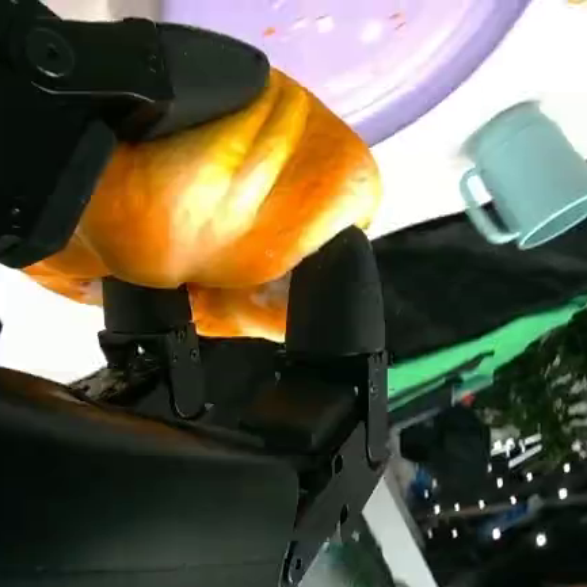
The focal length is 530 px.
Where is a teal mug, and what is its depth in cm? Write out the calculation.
Location: (544, 189)
Opposite edges: (473, 224), (568, 142)
Size in pixels = sqrt((568 - 473)**2 + (224 - 142)**2) = 125 px
True size ~ 9.4 cm
Depth = focal length * true size / size in pixels = 530 * 9.4 / 125 = 39.9 cm
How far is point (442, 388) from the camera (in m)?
1.28
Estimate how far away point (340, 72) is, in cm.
27.6
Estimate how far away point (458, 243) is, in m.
0.90
